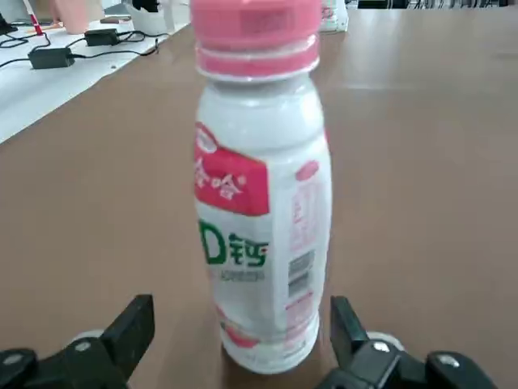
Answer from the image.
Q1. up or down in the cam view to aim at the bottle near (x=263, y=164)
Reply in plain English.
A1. To point straight at the bottle near (x=263, y=164), the robot's hand shifts in its camera picture up.

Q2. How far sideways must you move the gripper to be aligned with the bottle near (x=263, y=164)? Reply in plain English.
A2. I need to move sideways to line up with the bottle near (x=263, y=164), and the move is 10mm right.

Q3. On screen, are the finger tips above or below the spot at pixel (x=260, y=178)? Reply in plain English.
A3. The finger tips appear below the spot at pixel (x=260, y=178) in the 2D image.

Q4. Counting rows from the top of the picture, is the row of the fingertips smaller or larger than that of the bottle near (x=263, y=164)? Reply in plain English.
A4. The row number is larger for the fingertips.

